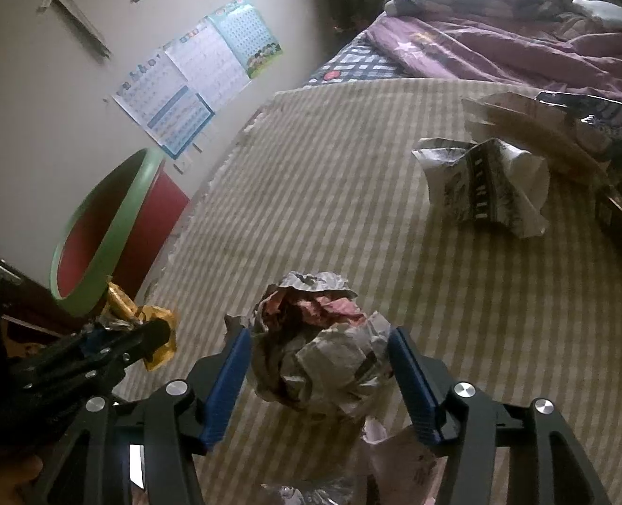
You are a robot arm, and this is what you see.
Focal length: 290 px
Q1. If I'm looking through this camera, how far away is the surface at (383, 142) in mm? Format: JSON
A1. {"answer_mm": 225}

Q2. If I'm looking through this camera, how far away is the surface at (164, 65) in mm? Format: JSON
A2. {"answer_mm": 1233}

Q3. If I'm looking through this camera, how far away is the surface at (408, 205) in mm? Format: JSON
A3. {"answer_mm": 186}

Q4. If I'm looking through this camera, how far away is the surface at (233, 59) in mm? Format: JSON
A4. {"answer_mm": 1551}

Q5. If I'm looking through this camera, how far away is the surface at (395, 131) in mm? Format: JSON
A5. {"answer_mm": 226}

Q6. If I'm looking through this camera, how far away is the surface at (436, 121) in mm? Format: JSON
A6. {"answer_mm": 215}

Q7. Give the 3D distance separating the surface at (255, 101) and the surface at (408, 205). [mm] Format: JSON
A7. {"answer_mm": 1968}

Q8. how far away is the surface at (383, 142) from the surface at (436, 121)
[mm] Format: JSON
A8. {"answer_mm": 52}

